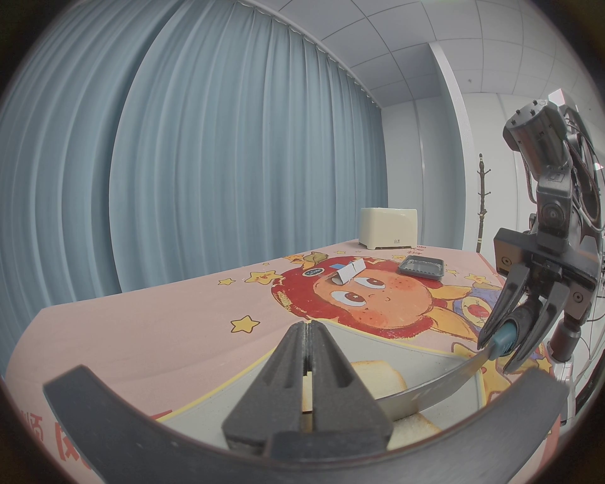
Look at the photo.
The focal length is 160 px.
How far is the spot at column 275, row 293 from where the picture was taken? It's 11.0 inches away.
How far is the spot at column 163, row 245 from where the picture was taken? It's 24.3 inches away.
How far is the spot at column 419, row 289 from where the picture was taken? It's 10.4 inches away.
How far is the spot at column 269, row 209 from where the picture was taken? It's 40.5 inches away.
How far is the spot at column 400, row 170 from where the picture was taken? It's 92.9 inches away.
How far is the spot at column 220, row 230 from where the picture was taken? It's 33.3 inches away.
